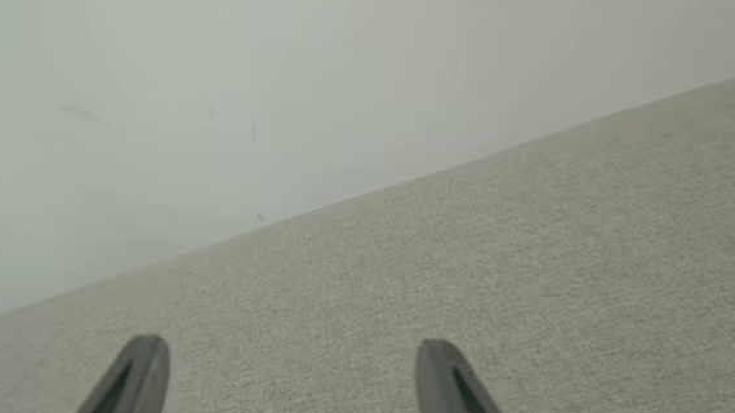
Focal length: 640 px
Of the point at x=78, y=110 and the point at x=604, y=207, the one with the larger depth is the point at x=78, y=110.
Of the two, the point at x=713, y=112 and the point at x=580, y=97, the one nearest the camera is the point at x=713, y=112.
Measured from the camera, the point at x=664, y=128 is 0.396 meters away.
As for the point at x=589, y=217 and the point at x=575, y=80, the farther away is the point at x=575, y=80.
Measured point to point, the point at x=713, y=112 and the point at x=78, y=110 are 0.551 meters apart.
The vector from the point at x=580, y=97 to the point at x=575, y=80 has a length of 0.020 meters.
